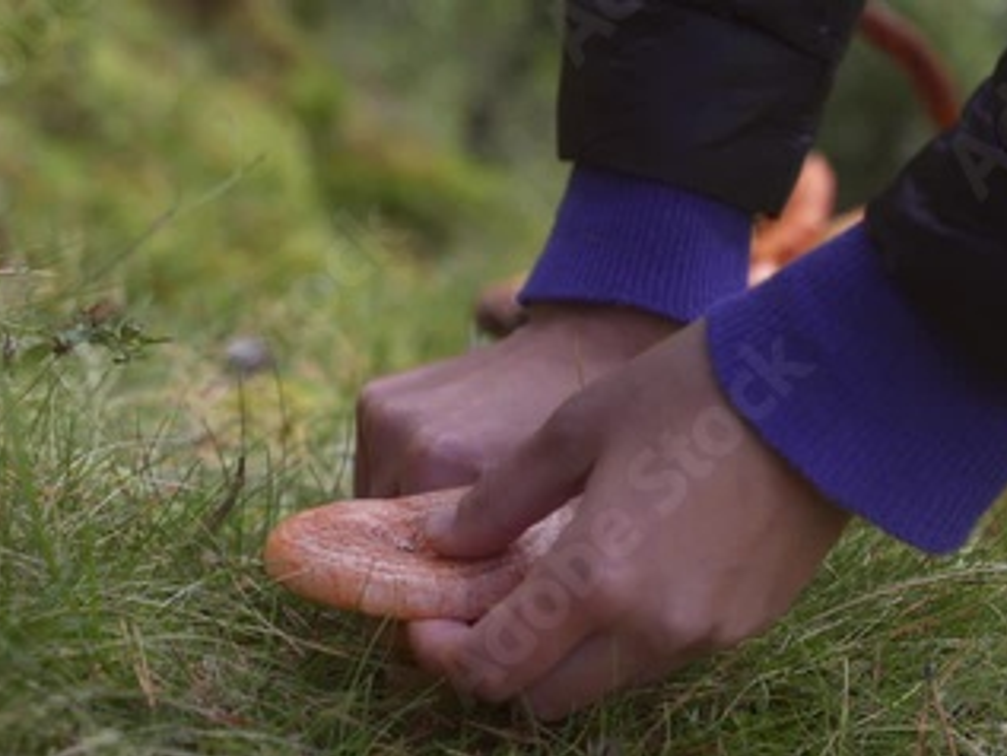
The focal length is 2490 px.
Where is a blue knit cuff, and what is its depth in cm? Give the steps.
Pixel: (875, 398)
Edge pixels: (738, 300), (999, 493)
Apparent span = sqrt((999 - 738)^2 + (493 - 300)^2) = 325 px
Actual span ≈ 9.0 cm
Distance = focal length * actual span / apparent span = 2490 * 9.0 / 325 = 69.0 cm
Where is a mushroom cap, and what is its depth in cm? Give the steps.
Pixel: (395, 560)
Edge pixels: (265, 554), (547, 551)
Apparent span = sqrt((547 - 265)^2 + (554 - 551)^2) = 282 px
Actual span ≈ 8.0 cm
Distance = focal length * actual span / apparent span = 2490 * 8.0 / 282 = 70.6 cm
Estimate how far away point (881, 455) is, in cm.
68.4
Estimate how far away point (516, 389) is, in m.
0.823
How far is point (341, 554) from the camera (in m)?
0.709
